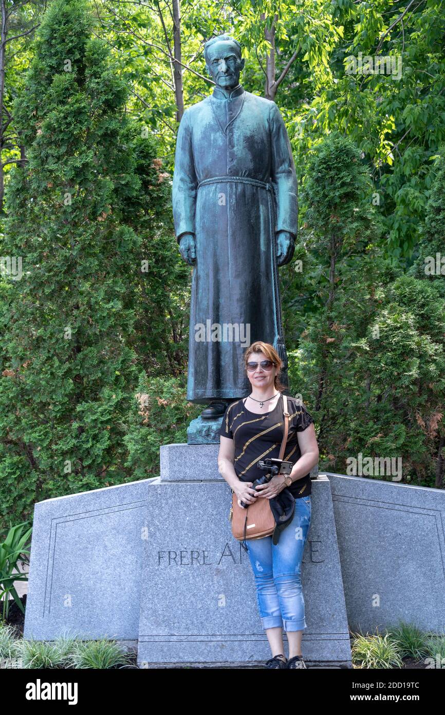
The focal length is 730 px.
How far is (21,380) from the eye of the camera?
316 inches

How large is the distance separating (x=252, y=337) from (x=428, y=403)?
2.45 meters

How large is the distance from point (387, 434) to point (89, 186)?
423 cm

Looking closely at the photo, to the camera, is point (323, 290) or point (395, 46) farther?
point (395, 46)

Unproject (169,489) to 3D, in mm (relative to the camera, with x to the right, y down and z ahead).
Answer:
(-357, 889, 4891)

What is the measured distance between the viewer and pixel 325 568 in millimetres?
4691

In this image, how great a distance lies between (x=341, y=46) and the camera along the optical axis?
1277 cm

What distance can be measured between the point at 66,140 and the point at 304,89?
7.97 meters

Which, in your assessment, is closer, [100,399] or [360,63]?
[100,399]

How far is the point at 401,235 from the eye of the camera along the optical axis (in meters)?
10.9

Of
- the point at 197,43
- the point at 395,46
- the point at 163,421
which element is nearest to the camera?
the point at 163,421

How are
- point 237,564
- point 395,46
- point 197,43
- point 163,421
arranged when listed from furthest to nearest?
point 197,43 > point 395,46 > point 163,421 > point 237,564

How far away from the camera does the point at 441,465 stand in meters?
7.28

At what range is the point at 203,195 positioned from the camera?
5395mm

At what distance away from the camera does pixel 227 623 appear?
4.65 meters

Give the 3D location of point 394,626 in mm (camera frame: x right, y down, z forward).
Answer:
(1181, 1838, 4984)

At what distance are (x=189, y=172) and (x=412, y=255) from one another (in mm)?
6802

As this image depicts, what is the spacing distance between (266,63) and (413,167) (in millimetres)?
3157

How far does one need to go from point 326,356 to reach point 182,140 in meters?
2.98

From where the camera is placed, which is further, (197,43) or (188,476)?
(197,43)

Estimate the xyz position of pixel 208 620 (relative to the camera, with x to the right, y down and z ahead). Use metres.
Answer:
(-0.09, 1.68, 4.67)

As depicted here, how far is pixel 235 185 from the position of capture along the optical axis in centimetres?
530

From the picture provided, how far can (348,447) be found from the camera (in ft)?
23.3
